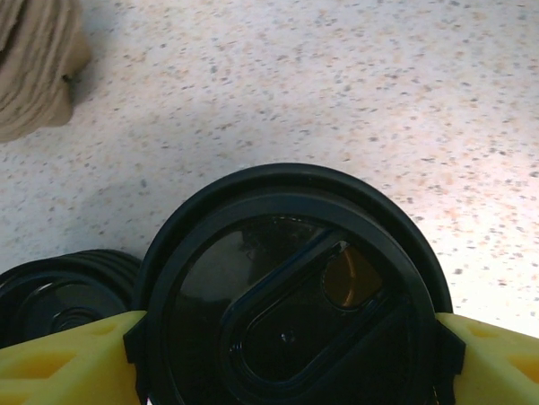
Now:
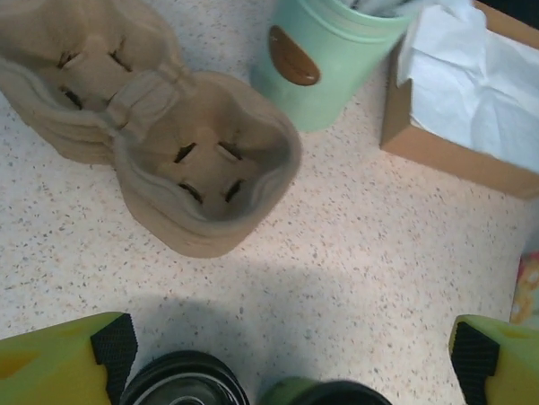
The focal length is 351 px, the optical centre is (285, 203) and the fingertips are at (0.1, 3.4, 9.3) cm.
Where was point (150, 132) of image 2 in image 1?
out of view
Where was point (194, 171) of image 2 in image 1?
out of view
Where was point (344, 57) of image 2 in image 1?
out of view
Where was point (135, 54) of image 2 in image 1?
out of view
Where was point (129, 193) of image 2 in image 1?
out of view
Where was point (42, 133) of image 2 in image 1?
out of view
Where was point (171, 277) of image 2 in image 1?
[48, 182]
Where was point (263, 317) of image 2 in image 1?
[173, 180]
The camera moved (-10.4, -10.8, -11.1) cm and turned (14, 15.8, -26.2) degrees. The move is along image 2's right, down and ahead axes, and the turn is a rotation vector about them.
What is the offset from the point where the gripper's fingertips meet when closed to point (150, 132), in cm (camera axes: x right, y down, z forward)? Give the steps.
Match in image 1: out of view, so can't triangulate
Depth by eye ≈ 22.7 cm
Right of the camera = (x − centre x) × depth ÷ focal length = (150 − 285) × 22.7 ÷ 351 = -8.7 cm
Down from the camera = (y − centre y) × depth ÷ focal length = (132 − 203) × 22.7 ÷ 351 = -4.6 cm
From the fingertips = (right, down, depth) − fingertips = (-8.7, -4.6, 22.7) − (0.1, 3.4, 9.3) = (-8.8, -8.0, 13.4) cm
Would the fingertips close on that exact spot? no
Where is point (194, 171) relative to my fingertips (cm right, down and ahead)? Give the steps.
Match in image 1: out of view, so can't triangulate
Depth by eye ≈ 25.9 cm
Right of the camera = (x − centre x) × depth ÷ focal length = (194 − 285) × 25.9 ÷ 351 = -6.7 cm
Down from the camera = (y − centre y) × depth ÷ focal length = (171 − 203) × 25.9 ÷ 351 = -2.4 cm
From the fingertips = (right, down, depth) − fingertips = (-6.7, -2.4, 25.9) − (0.1, 3.4, 9.3) = (-6.8, -5.8, 16.6) cm
Would the fingertips close on that exact spot? no
